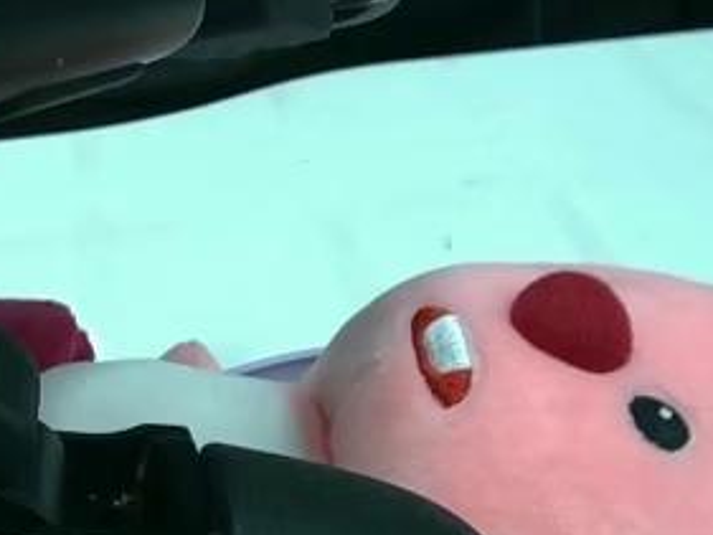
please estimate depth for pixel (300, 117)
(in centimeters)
46

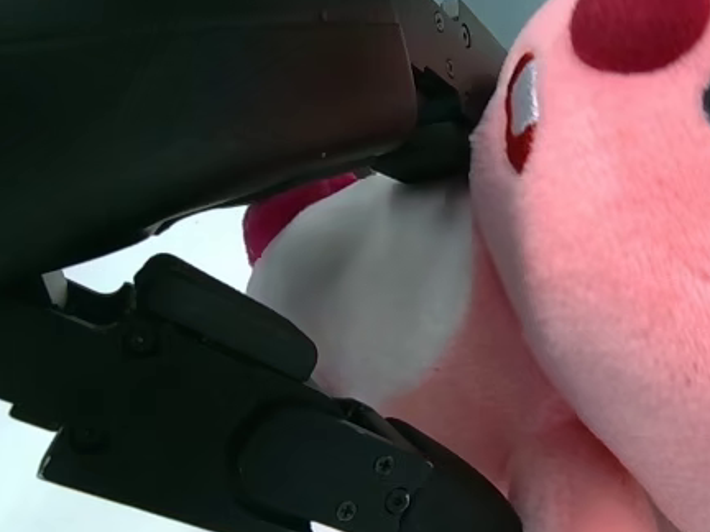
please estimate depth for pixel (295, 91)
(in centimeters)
8

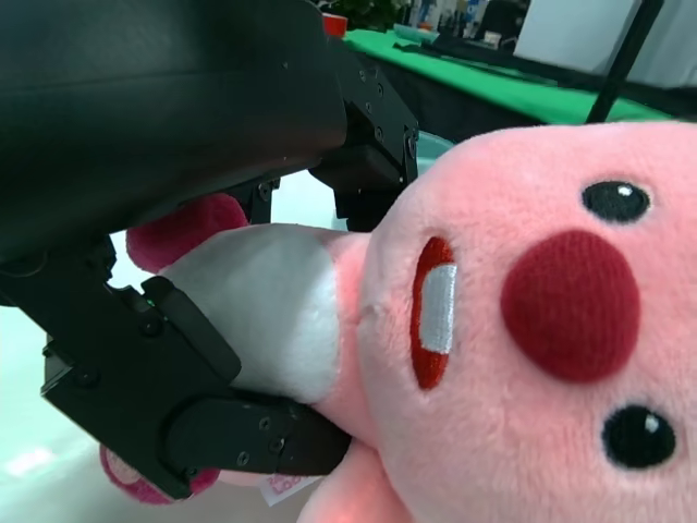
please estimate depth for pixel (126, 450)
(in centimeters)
8

